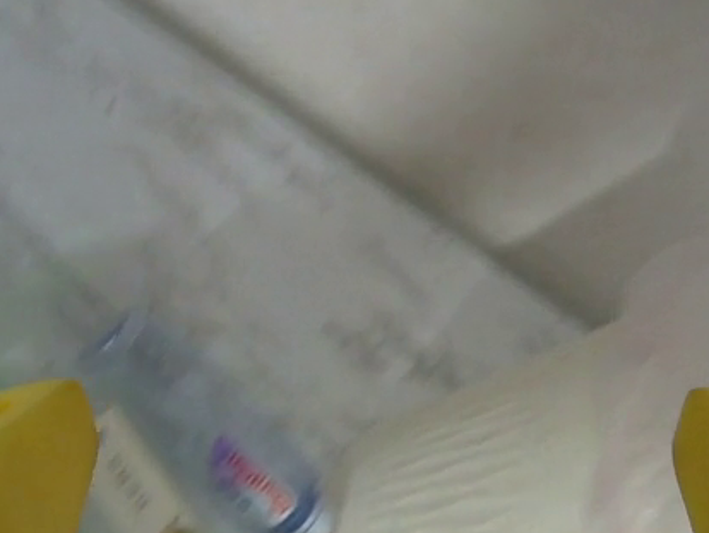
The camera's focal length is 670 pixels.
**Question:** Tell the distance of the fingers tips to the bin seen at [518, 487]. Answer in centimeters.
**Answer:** Approx. 25.5 cm.

